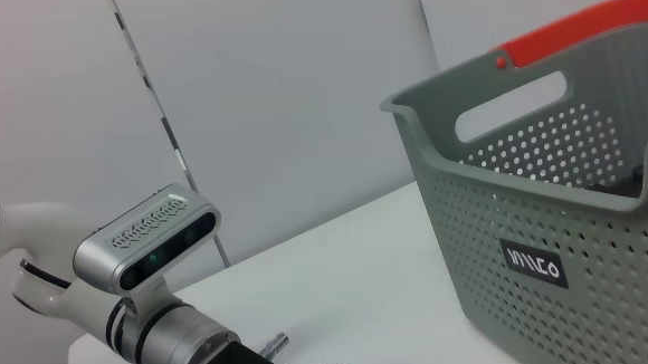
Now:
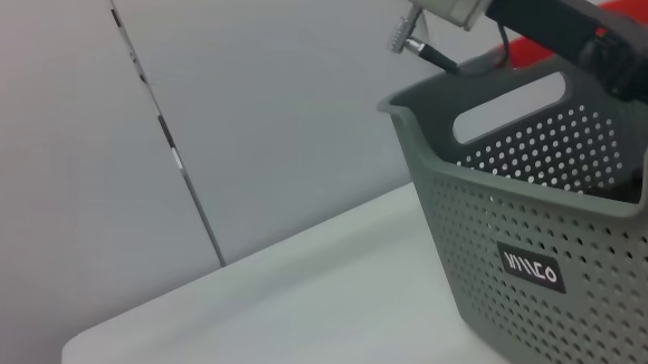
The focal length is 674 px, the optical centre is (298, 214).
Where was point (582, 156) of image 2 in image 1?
[583, 154]
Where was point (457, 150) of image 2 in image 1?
[459, 148]
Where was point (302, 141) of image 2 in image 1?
[304, 141]
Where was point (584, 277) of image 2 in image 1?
[587, 272]
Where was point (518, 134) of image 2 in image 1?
[520, 133]
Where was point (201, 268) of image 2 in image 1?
[205, 269]
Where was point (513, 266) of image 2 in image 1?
[516, 262]
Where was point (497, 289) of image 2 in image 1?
[500, 285]
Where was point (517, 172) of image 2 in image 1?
[519, 170]
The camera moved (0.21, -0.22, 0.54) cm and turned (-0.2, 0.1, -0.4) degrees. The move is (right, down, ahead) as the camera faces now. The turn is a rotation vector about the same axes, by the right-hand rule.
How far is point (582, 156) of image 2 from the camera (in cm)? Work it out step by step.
In image 1: (583, 154)
Lens distortion: small
Corrected for the turn = (583, 154) rotated by (0.2, -0.1, 0.4) degrees = (582, 154)
Parallax in y = 154 - 156 = -2 px, too small to triangulate
Depth by eye ≈ 60.0 cm
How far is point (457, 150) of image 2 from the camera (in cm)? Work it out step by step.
In image 1: (459, 148)
Lens distortion: small
Corrected for the turn = (459, 148) rotated by (0.2, -0.1, 0.4) degrees = (458, 147)
Parallax in y = 147 - 150 = -3 px, too small to triangulate
Depth by eye ≈ 56.4 cm
